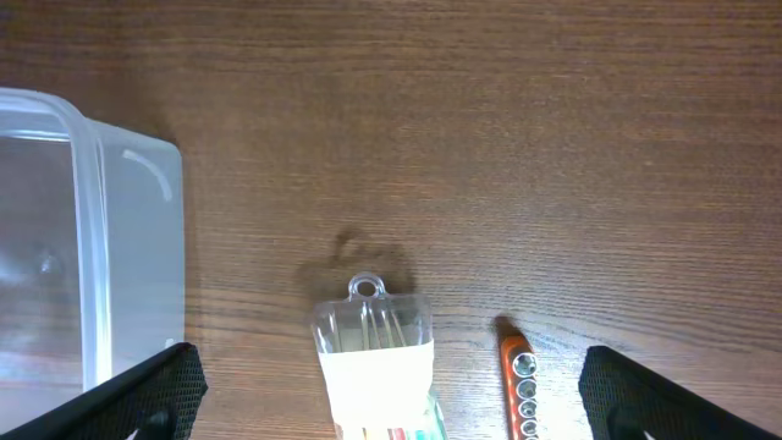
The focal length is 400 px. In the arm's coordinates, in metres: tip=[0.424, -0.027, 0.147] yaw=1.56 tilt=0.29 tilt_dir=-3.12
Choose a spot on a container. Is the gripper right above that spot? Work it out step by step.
Container: pixel (91, 176)
Where the gripper would land: (390, 239)
Error right in the picture ≈ -0.113 m
Error up in the picture ≈ 0.041 m
Picture right, in the arm's axes = (cos(yaw), sin(yaw)) = (cos(1.56), sin(1.56)) = (0.011, 1.000)
Picture up, in the arm's axes = (-sin(yaw), cos(yaw)) = (-1.000, 0.011)
Move = error right * picture right + error up * picture up = -0.113 * (0.011, 1.000) + 0.041 * (-1.000, 0.011) = (-0.042, -0.113) m
Target = tip + move = (0.424, -0.027) + (-0.042, -0.113) = (0.382, -0.140) m
Length of the move = sqrt((-0.042)^2 + (-0.113)^2) = 0.121 m
Lined up (within 0.02 m)? 0.121 >= 0.02, so no
